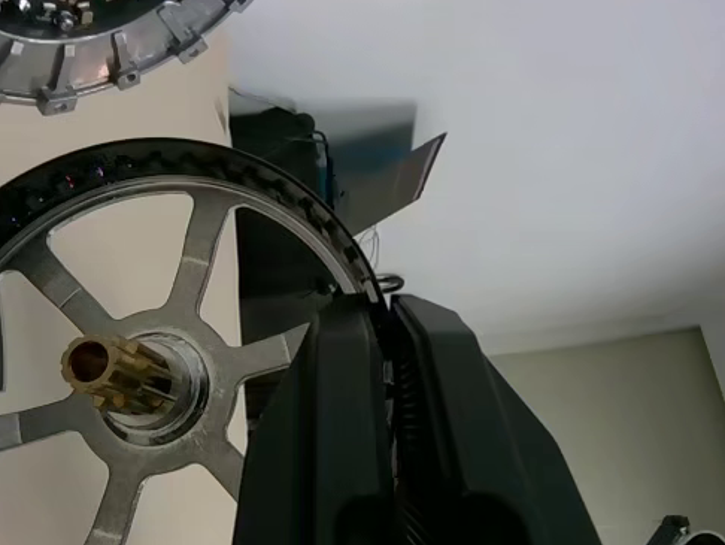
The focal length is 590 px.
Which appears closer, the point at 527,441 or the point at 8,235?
the point at 527,441

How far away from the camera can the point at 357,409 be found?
0.065 meters

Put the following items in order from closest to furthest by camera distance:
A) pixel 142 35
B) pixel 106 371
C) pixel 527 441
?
pixel 527 441 → pixel 106 371 → pixel 142 35

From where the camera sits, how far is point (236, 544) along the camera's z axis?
60 millimetres

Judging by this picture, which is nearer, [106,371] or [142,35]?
[106,371]

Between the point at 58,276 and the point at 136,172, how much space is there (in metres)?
0.026

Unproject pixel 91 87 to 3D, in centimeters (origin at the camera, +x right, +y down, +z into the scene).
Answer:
(-5.9, -4.1, 12.5)

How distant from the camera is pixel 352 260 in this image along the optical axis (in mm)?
106

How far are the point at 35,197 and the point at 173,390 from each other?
4.4 centimetres

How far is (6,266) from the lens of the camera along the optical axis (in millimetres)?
104

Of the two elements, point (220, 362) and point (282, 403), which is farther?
point (220, 362)

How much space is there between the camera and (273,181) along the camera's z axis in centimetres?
11.0

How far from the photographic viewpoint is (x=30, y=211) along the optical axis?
4.14 inches

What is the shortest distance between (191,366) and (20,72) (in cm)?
6.7

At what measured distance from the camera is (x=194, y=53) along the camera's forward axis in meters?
0.138

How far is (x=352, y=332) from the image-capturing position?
0.258 ft

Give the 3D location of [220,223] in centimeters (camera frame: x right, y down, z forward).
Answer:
(-2.8, -0.9, 11.3)

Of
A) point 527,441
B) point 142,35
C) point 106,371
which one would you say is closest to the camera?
point 527,441

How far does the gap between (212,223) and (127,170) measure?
1.9cm

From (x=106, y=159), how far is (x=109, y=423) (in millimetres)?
49

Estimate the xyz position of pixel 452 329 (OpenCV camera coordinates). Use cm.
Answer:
(1.2, 0.8, 8.1)

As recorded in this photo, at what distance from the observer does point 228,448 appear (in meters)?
0.105

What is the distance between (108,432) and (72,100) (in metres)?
0.071
